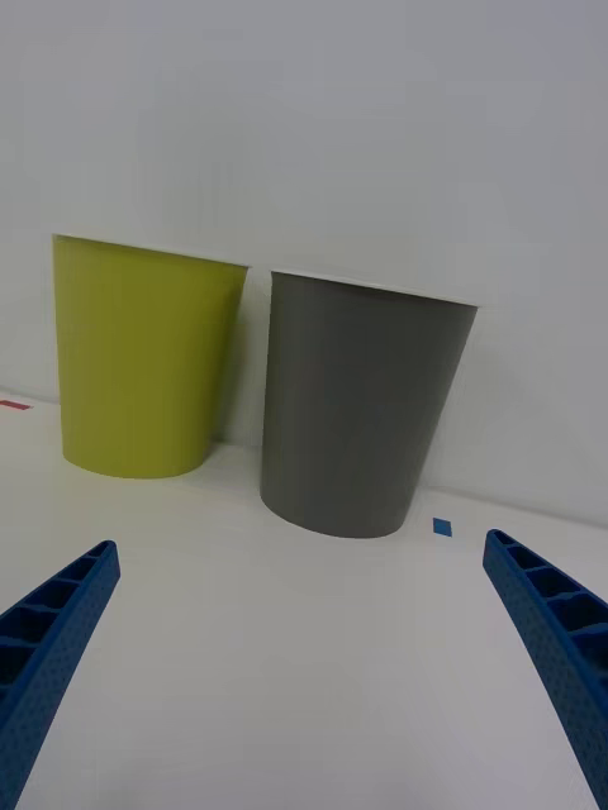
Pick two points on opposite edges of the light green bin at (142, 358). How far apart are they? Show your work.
Real size ≈ 16.1 cm
Opposite edges: (59, 351), (220, 377)
Size in pixels = sqrt((220 - 59)^2 + (377 - 351)^2) = 163 px
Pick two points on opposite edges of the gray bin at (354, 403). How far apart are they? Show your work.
Real size ≈ 16.3 cm
Opposite edges: (267, 396), (436, 426)
Size in pixels = sqrt((436 - 267)^2 + (426 - 396)^2) = 172 px
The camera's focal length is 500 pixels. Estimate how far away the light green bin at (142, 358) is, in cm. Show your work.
Distance = focal length * real size / size in pixels = 500 * 16.1 / 163 = 49.4 cm
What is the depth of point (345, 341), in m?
0.405
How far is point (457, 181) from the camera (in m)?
0.532
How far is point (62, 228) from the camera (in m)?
0.622
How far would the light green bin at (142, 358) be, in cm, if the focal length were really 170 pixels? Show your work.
Distance = focal length * real size / size in pixels = 170 * 16.1 / 163 = 16.8 cm
